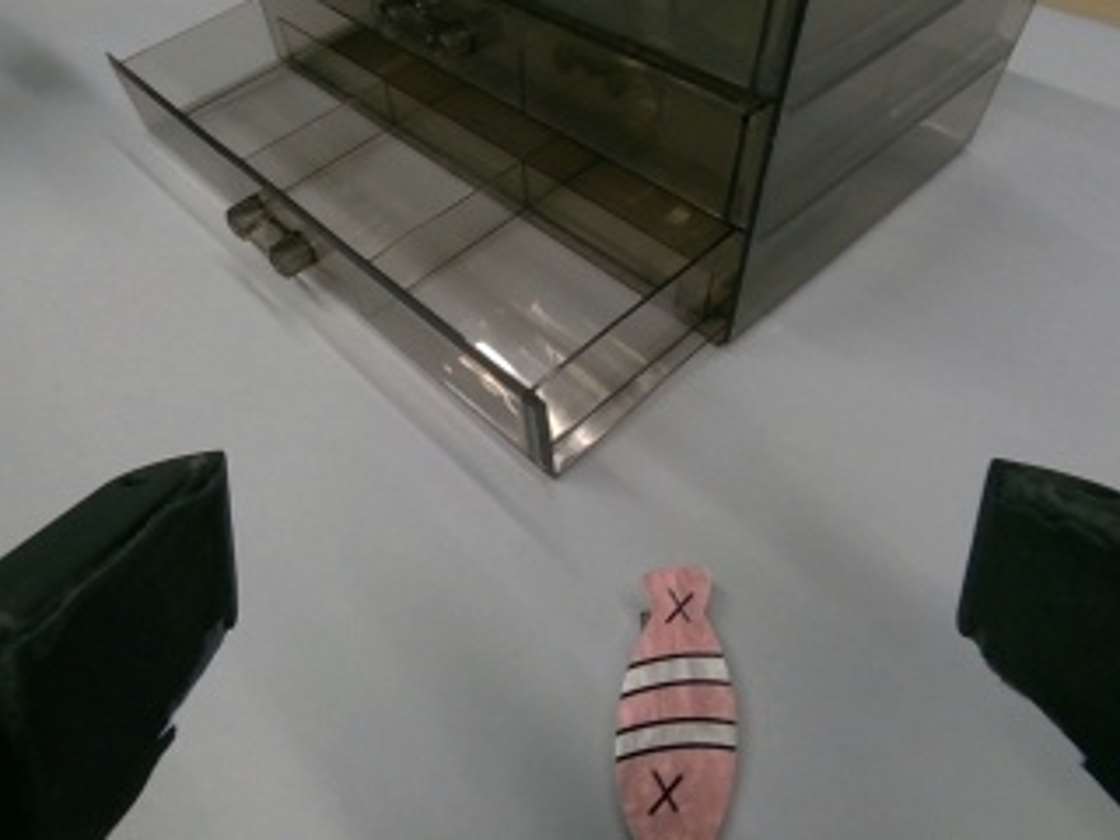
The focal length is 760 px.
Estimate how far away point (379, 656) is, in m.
0.163
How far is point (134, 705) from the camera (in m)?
0.066
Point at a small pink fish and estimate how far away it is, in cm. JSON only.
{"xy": [673, 715], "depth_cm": 14.8}
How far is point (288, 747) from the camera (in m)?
0.153
